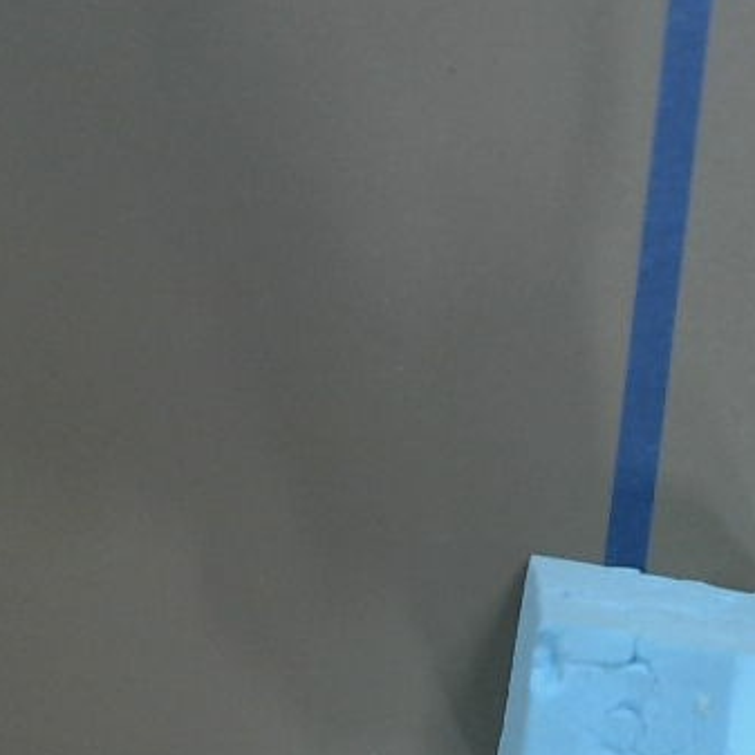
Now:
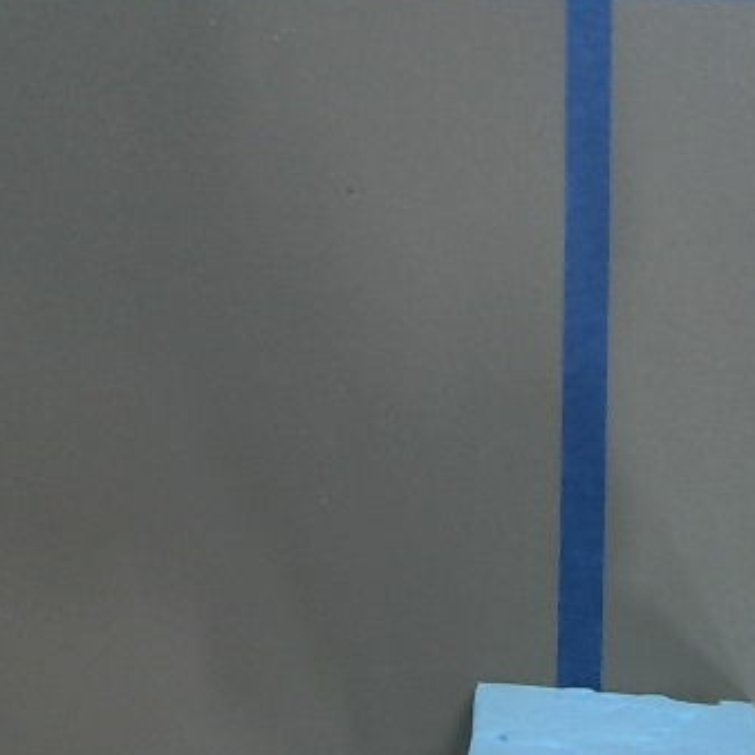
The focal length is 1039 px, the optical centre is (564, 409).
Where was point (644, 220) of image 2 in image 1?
[730, 128]
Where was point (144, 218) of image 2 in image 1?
[251, 77]
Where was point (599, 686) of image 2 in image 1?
[644, 567]
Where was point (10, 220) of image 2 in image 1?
[121, 66]
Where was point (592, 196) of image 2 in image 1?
[684, 99]
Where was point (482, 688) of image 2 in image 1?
[536, 560]
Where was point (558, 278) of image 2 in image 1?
[644, 176]
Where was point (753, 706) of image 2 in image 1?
out of view
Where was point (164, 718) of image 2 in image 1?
[230, 560]
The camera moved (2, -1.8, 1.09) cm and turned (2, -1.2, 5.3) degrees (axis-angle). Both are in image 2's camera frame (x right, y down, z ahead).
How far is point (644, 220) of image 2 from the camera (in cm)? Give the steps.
Same point in image 1: (730, 128)
Lens distortion: small
Corrected for the turn = (730, 128) rotated by (-2, 1.2, -5.3) degrees = (726, 151)
Shift in x = 726 − 644 = 82 px
Pixels from centre = 726 − 564 = 162 px
Depth = (focal length × move right − pixels from centre × move ahead) ÷ shift = (1039 × 2 − 162 × 1.09) ÷ 82 = (2078 − 176.58) ÷ 82 = 1901.42 ÷ 82 = 23.2 cm
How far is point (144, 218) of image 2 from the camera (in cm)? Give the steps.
Same point in image 1: (251, 77)
Lens distortion: small
Corrected for the turn = (251, 77) rotated by (-2, 1.2, -5.3) degrees = (250, 147)
Shift in x = 250 − 144 = 106 px
Pixels from centre = 250 − 564 = -314 px
Depth = (focal length × move right − pixels from centre × move ahead) ÷ shift = (1039 × 2 − (-314) × 1.09) ÷ 106 = (2078 − (-342.26)) ÷ 106 = 2420.26 ÷ 106 = 22.8 cm
